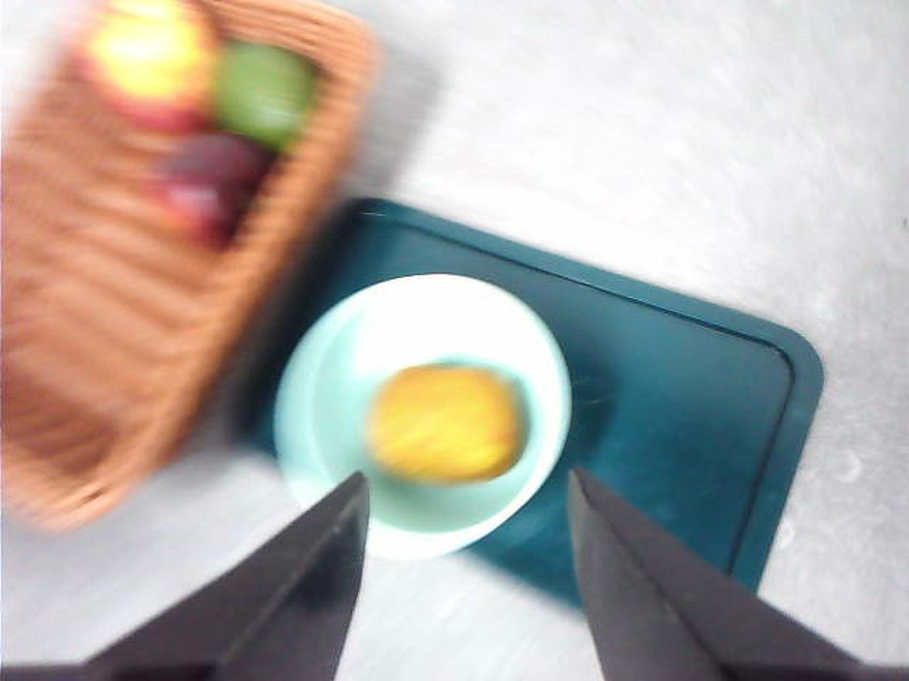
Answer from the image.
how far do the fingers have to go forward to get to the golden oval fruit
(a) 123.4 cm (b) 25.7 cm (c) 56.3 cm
(b)
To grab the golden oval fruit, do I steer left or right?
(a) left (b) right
(a)
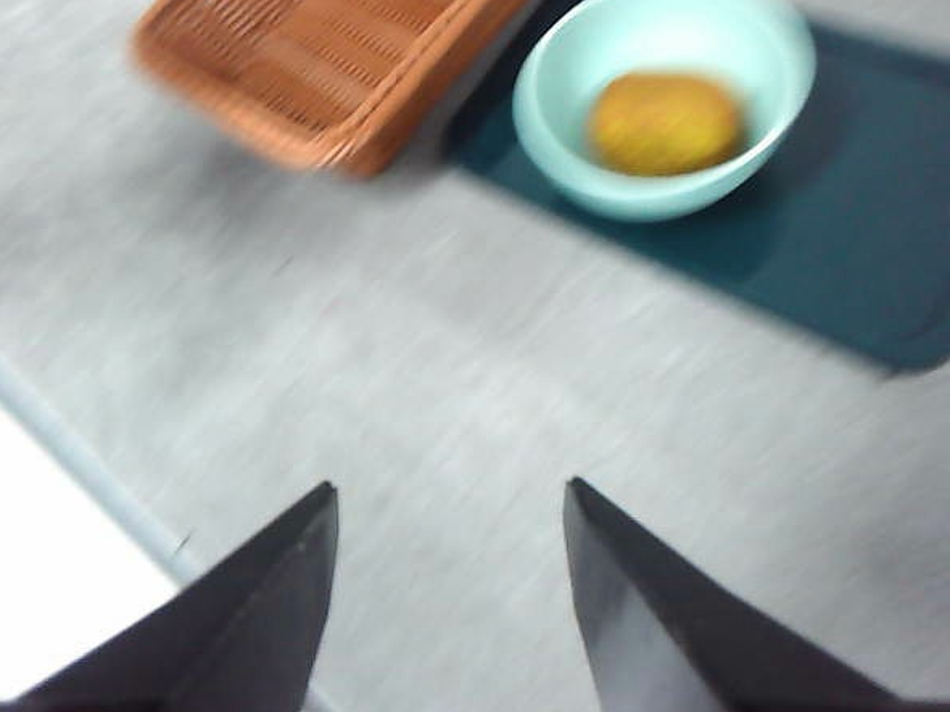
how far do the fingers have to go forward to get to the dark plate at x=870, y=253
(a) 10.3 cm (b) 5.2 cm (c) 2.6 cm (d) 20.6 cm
(d)
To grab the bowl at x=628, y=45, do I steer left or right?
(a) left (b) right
(b)
